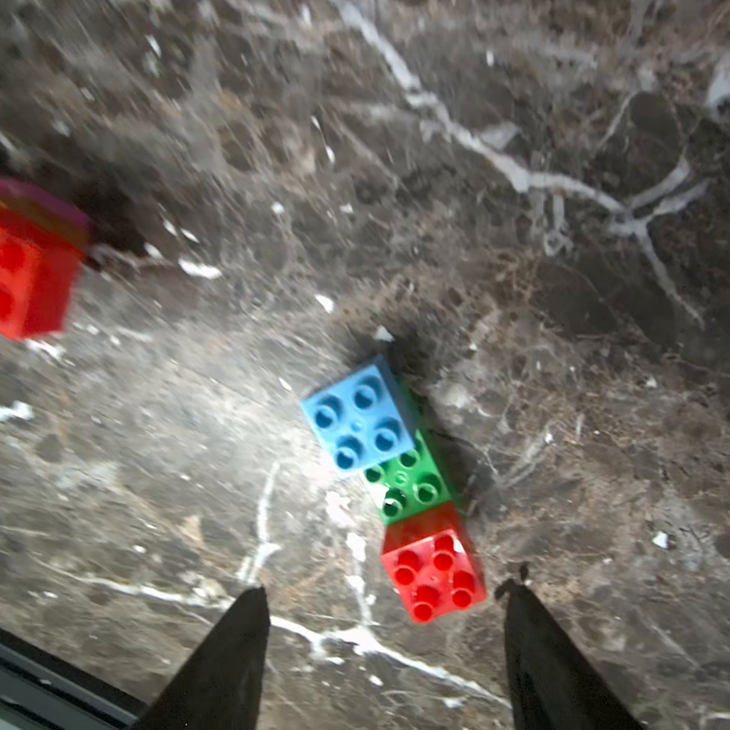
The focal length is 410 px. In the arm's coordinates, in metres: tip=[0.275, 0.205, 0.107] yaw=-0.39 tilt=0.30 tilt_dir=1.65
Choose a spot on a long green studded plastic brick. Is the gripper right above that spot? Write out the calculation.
Long green studded plastic brick: pixel (409, 483)
Spot straight below the gripper: (406, 470)
Offset right in the image ≈ 0.000 m
Offset up in the image ≈ -0.006 m
Image right, in the arm's axes = (cos(yaw), sin(yaw)) = (cos(-0.39), sin(-0.39)) = (0.925, -0.380)
Image up, in the arm's axes = (-sin(yaw), cos(yaw)) = (0.380, 0.925)
Move = offset right * image right + offset up * image up = 0.000 * (0.925, -0.380) + (-0.006) * (0.380, 0.925) = (-0.002, -0.006) m
Target = tip + move = (0.275, 0.205) + (-0.002, -0.006) = (0.273, 0.199) m
Distance to move = sqrt((-0.002)^2 + (-0.006)^2) = 0.006 m
Lined up (within 0.02 m)? 0.006 < 0.02, so yes
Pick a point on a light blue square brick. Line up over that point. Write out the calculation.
Light blue square brick: pixel (360, 417)
Spot straight below the gripper: (406, 470)
Offset right in the image ≈ -0.016 m
Offset up in the image ≈ 0.026 m
Image right, in the arm's axes = (cos(yaw), sin(yaw)) = (cos(-0.39), sin(-0.39)) = (0.925, -0.380)
Image up, in the arm's axes = (-sin(yaw), cos(yaw)) = (0.380, 0.925)
Move = offset right * image right + offset up * image up = -0.016 * (0.925, -0.380) + 0.026 * (0.380, 0.925) = (-0.005, 0.030) m
Target = tip + move = (0.275, 0.205) + (-0.005, 0.030) = (0.270, 0.235) m
Distance to move = sqrt((-0.005)^2 + 0.030^2) = 0.030 m
Already lined up (within 0.02 m)? 0.030 >= 0.02, so no
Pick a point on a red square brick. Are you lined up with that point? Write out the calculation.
Red square brick: pixel (435, 578)
Spot straight below the gripper: (406, 470)
Offset right in the image ≈ 0.013 m
Offset up in the image ≈ -0.034 m
Image right, in the arm's axes = (cos(yaw), sin(yaw)) = (cos(-0.39), sin(-0.39)) = (0.925, -0.380)
Image up, in the arm's axes = (-sin(yaw), cos(yaw)) = (0.380, 0.925)
Move = offset right * image right + offset up * image up = 0.013 * (0.925, -0.380) + (-0.034) * (0.380, 0.925) = (-0.001, -0.036) m
Target = tip + move = (0.275, 0.205) + (-0.001, -0.036) = (0.274, 0.169) m
Distance to move = sqrt((-0.001)^2 + (-0.036)^2) = 0.036 m
Lined up (within 0.02 m)? 0.036 >= 0.02, so no
